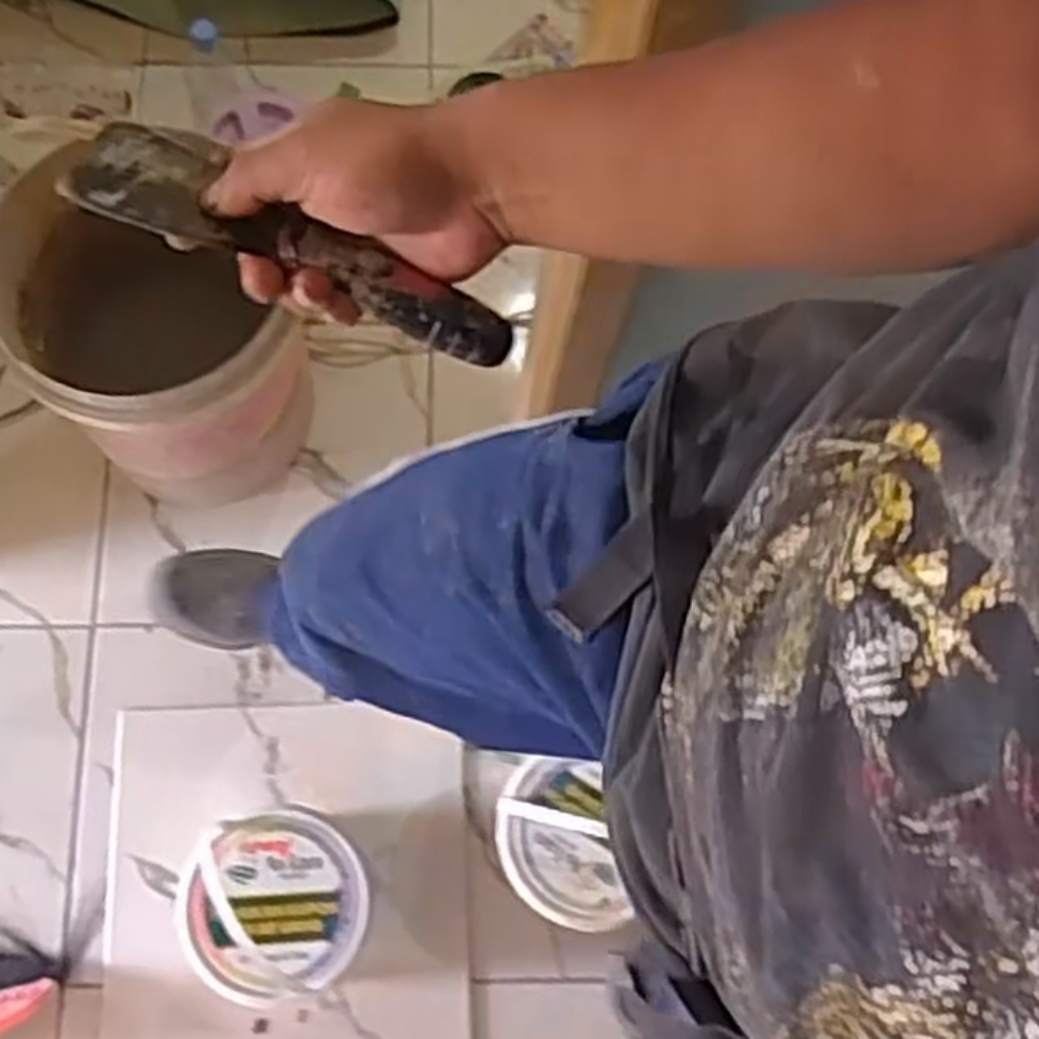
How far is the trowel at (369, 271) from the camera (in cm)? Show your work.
Opposite edges: (84, 154), (515, 328)
Real size ≈ 20.3 cm
Size in the image = √((515 - 84)² + (328 - 154)²) = 465 px
Focal length ≈ 1150 px
Distance from the camera = focal length · real size / size in the image = 1150 · 20.3 / 465 = 50.2 cm
